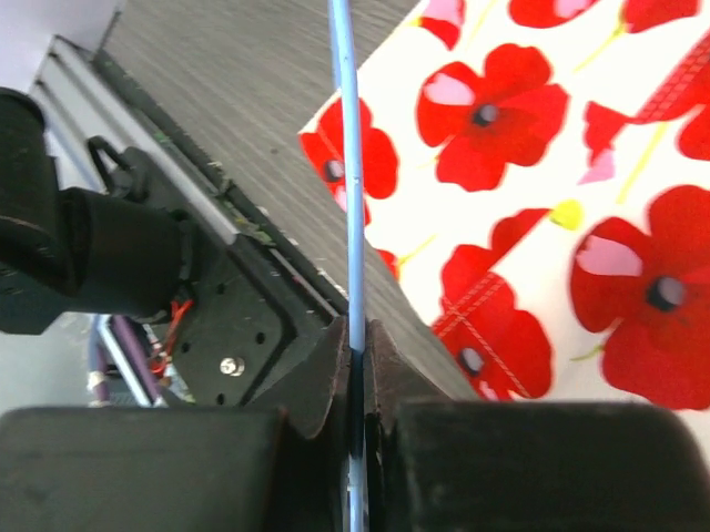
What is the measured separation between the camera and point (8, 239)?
178 millimetres

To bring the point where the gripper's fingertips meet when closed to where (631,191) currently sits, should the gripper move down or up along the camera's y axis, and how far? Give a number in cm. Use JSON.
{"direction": "up", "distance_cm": 4.3}

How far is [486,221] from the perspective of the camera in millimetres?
181

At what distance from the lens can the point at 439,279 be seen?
18.8 cm

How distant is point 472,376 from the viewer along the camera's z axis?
17.6cm

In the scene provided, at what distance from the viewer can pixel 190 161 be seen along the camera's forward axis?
0.306 metres

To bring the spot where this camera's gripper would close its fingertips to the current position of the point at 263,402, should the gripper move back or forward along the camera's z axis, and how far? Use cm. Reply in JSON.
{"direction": "back", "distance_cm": 6.5}

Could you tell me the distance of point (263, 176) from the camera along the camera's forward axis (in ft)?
0.867

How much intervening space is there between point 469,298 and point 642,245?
6.1cm

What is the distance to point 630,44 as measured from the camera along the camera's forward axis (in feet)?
0.519

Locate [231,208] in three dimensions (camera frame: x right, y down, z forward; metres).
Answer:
(-0.070, -0.032, 0.275)

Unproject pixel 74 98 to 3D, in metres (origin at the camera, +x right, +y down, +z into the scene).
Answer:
(-0.239, -0.143, 0.413)

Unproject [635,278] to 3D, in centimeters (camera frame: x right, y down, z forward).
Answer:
(8.4, 0.4, 14.0)

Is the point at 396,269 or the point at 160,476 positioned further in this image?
the point at 396,269

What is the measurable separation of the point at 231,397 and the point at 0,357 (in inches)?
11.82

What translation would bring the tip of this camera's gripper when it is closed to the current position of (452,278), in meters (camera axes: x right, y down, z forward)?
(0.037, -0.015, 0.036)

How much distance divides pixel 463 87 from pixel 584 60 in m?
0.047

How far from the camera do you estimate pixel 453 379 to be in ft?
0.602

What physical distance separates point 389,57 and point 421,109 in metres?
0.033

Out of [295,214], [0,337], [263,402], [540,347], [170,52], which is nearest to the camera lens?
[263,402]

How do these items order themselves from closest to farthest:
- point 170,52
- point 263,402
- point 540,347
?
1. point 263,402
2. point 540,347
3. point 170,52

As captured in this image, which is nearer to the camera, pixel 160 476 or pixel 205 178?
pixel 160 476

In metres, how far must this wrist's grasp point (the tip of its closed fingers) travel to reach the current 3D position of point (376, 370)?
0.050

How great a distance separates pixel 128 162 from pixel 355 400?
0.899 ft

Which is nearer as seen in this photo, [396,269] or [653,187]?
[653,187]

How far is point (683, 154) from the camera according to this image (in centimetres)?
13.7

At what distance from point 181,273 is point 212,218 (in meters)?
0.037
